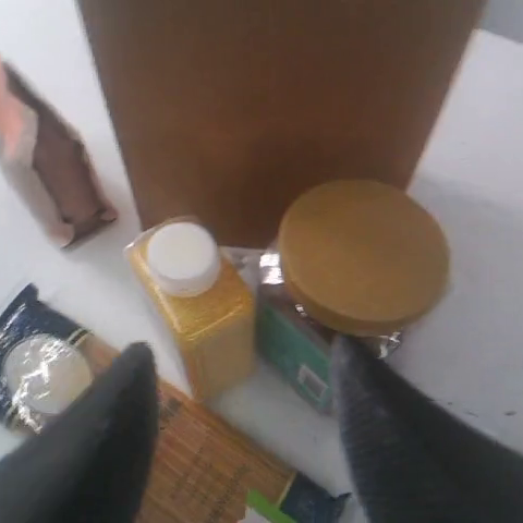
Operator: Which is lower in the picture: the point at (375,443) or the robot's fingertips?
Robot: the point at (375,443)
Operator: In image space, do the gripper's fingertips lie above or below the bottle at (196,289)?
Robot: below
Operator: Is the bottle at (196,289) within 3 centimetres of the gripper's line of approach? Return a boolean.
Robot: false
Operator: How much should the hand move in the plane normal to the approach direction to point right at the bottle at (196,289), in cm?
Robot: left: 2.0, down: 5.9
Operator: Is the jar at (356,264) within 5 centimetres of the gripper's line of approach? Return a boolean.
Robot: false
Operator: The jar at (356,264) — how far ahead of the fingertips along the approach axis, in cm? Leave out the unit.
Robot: 16.7
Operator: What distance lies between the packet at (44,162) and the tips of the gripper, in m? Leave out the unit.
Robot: 0.325
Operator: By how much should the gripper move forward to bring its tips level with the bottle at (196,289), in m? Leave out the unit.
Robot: 0.172
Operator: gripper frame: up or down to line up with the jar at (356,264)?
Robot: down
